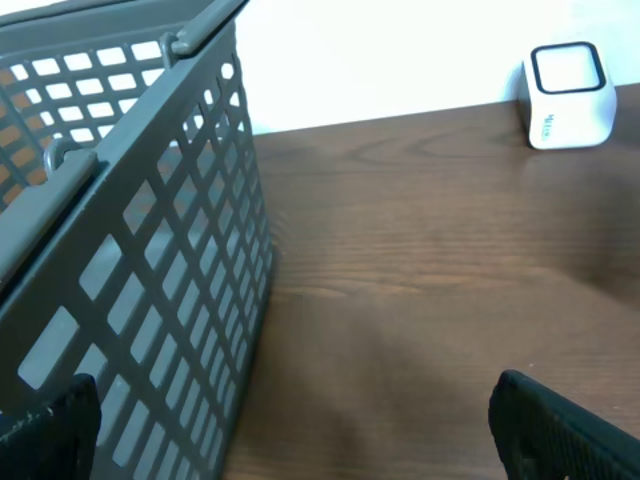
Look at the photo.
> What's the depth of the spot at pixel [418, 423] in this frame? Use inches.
13.1 inches.
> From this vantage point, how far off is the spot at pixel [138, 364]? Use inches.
7.4 inches.
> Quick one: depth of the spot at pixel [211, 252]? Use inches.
10.4 inches.
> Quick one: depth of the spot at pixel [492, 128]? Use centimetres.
59.9 centimetres.
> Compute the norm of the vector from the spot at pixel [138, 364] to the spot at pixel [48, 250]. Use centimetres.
8.8 centimetres.
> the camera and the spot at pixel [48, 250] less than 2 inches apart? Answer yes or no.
No.
